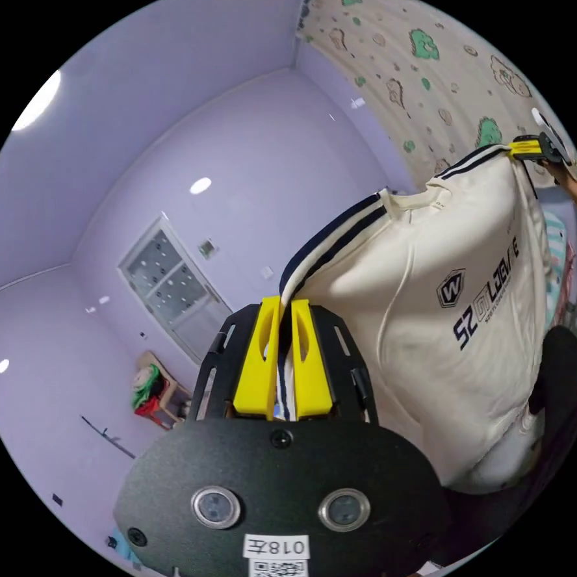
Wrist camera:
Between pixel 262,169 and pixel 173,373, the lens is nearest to pixel 262,169.
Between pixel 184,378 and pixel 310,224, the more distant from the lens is pixel 184,378.
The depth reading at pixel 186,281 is 7.2 feet.
